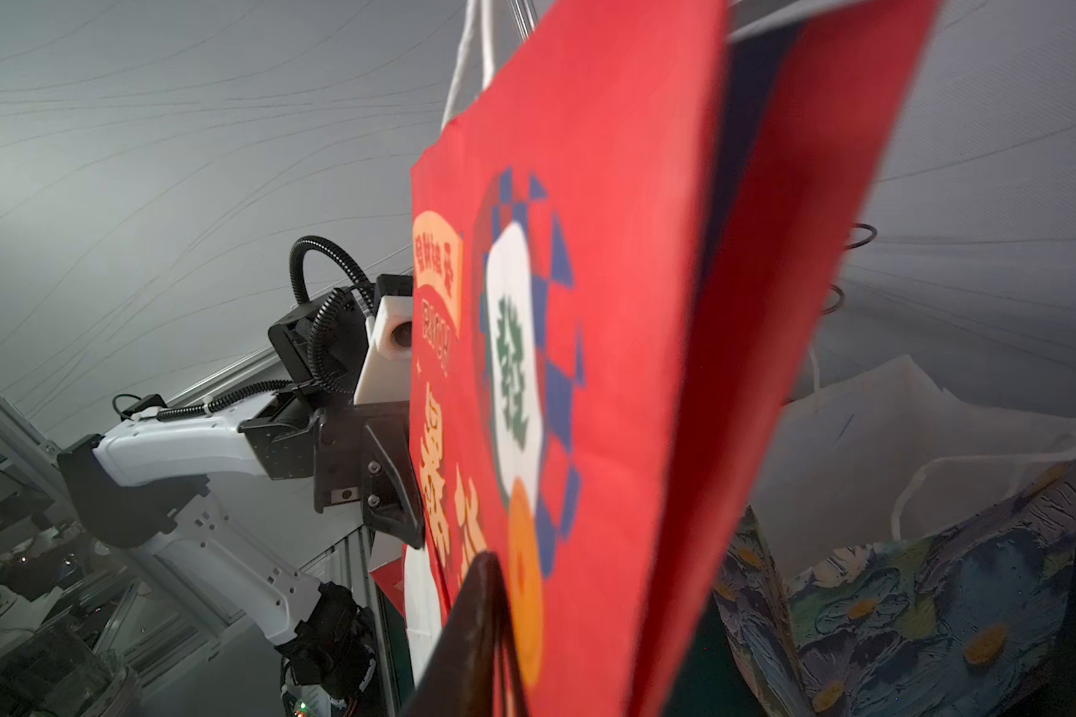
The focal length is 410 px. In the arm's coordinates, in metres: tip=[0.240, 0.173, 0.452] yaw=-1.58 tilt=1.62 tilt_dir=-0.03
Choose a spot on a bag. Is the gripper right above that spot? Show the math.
Bag: pixel (891, 587)
Spot straight below the gripper: (518, 575)
Offset right in the image ≈ 0.167 m
Offset up in the image ≈ 0.114 m (measured in the arm's xy plane; from this camera angle, the point appears below the landing spot)
Image right, in the arm's axes = (cos(yaw), sin(yaw)) = (cos(-1.58), sin(-1.58)) = (-0.009, -1.000)
Image up, in the arm's axes = (-sin(yaw), cos(yaw)) = (1.000, -0.009)
Move = offset right × image right + offset up × image up = 0.167 × (-0.009, -1.000) + 0.114 × (1.000, -0.009) = (0.112, -0.168) m
Target = tip + move = (0.240, 0.173) + (0.112, -0.168) = (0.352, 0.005) m
Distance to move = √(0.112² + (-0.168)²) = 0.202 m
Lined up (within 0.02 m)? 0.202 ≥ 0.02, so no
